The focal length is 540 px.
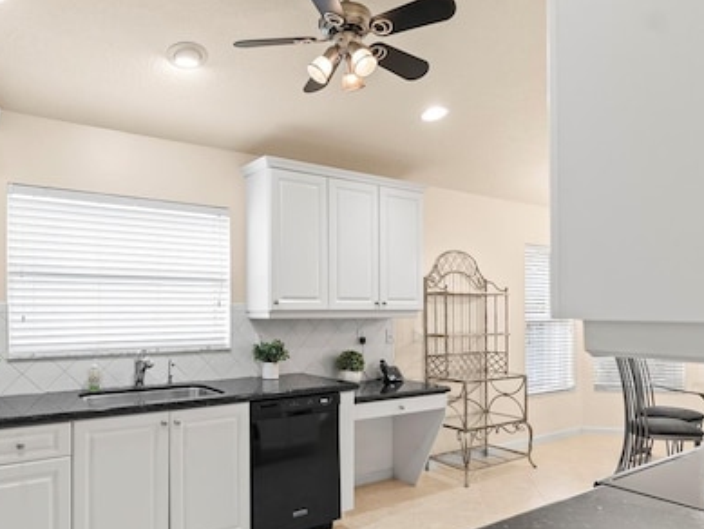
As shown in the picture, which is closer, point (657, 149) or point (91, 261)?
point (657, 149)

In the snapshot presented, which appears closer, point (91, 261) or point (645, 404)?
point (91, 261)

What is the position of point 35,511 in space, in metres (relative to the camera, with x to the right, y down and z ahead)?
(-1.46, 1.14, 2.27)

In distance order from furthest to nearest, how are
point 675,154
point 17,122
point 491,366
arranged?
point 491,366, point 17,122, point 675,154

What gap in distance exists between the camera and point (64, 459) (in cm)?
237

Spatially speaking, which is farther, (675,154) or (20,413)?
(20,413)

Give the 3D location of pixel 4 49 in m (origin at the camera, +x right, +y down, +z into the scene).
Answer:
(-1.66, -1.02, 2.52)

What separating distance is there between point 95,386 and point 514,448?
4.08 m

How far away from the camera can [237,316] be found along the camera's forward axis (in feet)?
12.3

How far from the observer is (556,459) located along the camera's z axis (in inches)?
207

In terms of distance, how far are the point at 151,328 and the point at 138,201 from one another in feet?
2.70

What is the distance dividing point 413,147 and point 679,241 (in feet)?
12.1

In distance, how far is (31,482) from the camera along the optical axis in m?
2.28

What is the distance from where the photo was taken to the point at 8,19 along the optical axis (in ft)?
7.73

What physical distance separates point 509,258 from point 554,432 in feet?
6.46

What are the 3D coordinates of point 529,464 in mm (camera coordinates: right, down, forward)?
(1602, 1845, 5034)

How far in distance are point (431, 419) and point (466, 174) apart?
212 centimetres

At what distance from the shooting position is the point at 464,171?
4.85 meters

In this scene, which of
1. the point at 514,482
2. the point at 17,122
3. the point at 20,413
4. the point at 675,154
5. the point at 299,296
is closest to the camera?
the point at 675,154

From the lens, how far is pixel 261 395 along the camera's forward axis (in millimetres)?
3040

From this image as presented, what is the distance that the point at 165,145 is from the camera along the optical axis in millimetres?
3560

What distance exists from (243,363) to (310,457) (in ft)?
2.93

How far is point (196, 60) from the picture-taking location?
284cm
